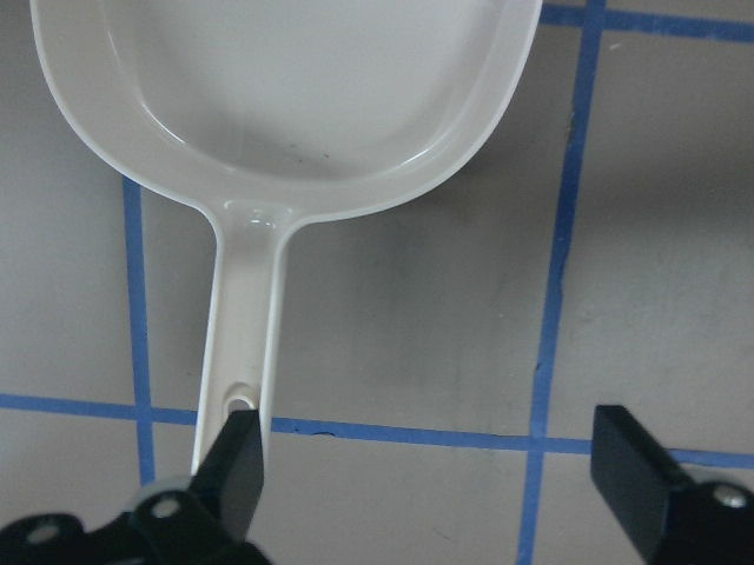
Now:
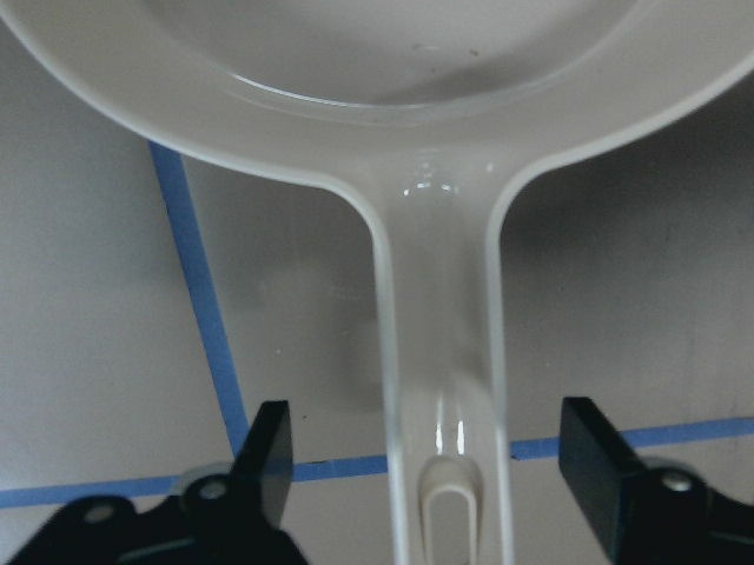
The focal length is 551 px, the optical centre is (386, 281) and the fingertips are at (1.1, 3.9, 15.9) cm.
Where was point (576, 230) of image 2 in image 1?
[385, 277]
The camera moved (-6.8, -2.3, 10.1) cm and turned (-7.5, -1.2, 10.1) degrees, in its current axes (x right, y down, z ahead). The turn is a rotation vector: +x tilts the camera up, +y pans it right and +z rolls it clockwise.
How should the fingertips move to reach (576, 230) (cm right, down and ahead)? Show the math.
Same point in image 1: (385, 277)
Lens distortion: small
Corrected for the turn = (385, 277) rotated by (7.5, 1.2, -10.1) degrees = (389, 204)
Disparity in x = 389 - 576 = -187 px
Pixels from centre = 389 - 386 = 3 px
Depth = (focal length * move right - pixels from centre * move ahead) / disparity = (551 * (-6.8) - 3 * 10.1) / (-187) = (-3746.8 - 30.3) / (-187) = -3777.1 / (-187) = 20.2 cm
Right of the camera = (x - centre x) * depth / focal length = (576 - 386) * 20.2 / 551 = 7.0 cm
Down from the camera = (y - centre y) * depth / focal length = (230 - 281) * 20.2 / 551 = -1.9 cm
From the fingertips = (right, down, depth) - fingertips = (7.0, -1.9, 20.2) - (1.1, 3.9, 15.9) = (5.9, -5.8, 4.3) cm
Between the fingers? no
